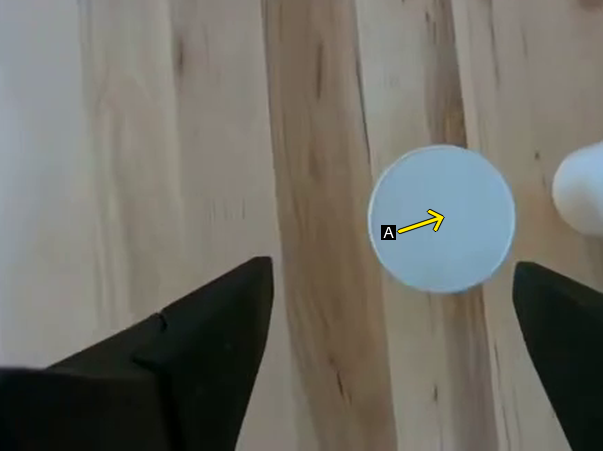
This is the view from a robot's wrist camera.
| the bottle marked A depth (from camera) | 13.4 cm |
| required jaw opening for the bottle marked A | 4.4 cm |
